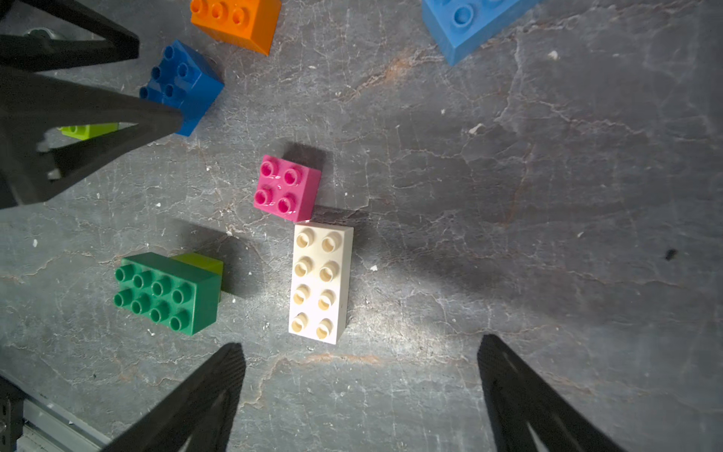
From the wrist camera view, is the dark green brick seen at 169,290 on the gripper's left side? Yes.
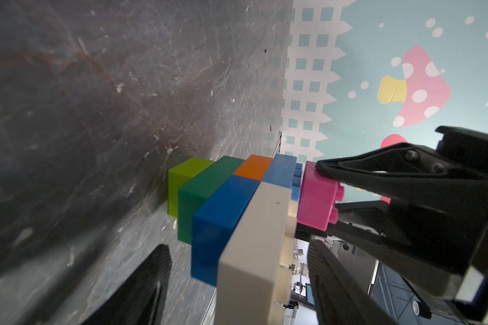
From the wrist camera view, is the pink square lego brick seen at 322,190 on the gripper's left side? No.
